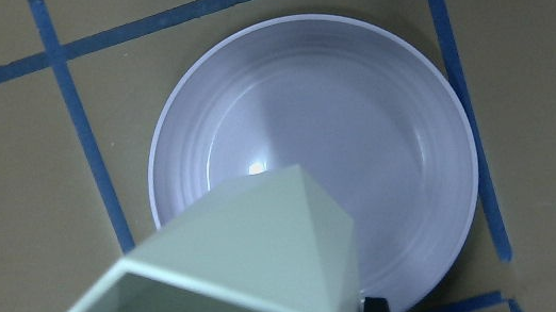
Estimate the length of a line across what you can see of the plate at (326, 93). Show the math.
Actual span ≈ 19.3 cm
Opposite edges: (173, 92), (474, 203)
Span in the image = sqrt((474 - 173)^2 + (203 - 92)^2) = 321 px
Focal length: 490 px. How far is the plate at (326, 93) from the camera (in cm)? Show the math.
Distance = focal length * actual span / span in the image = 490 * 19.3 / 321 = 29.5 cm
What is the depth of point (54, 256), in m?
0.333
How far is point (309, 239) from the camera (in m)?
0.179
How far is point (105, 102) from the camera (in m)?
0.316
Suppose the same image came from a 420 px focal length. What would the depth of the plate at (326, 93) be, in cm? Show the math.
Distance = focal length * actual span / span in the image = 420 * 19.3 / 321 = 25.3 cm
